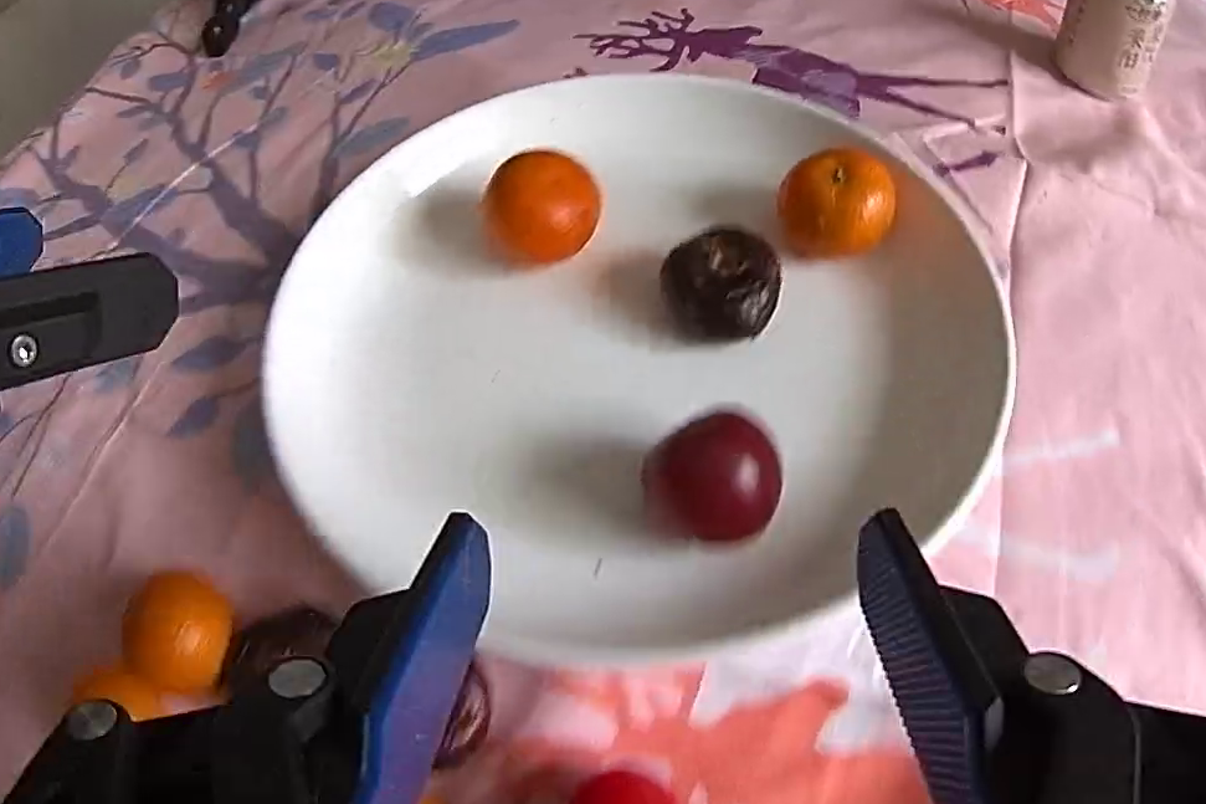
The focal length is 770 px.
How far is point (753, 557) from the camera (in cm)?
21.6
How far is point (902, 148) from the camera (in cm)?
34.0
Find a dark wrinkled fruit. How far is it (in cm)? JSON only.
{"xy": [722, 285], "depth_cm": 25.8}
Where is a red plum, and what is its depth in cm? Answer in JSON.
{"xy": [716, 476], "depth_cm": 19.8}
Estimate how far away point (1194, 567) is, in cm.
20.9
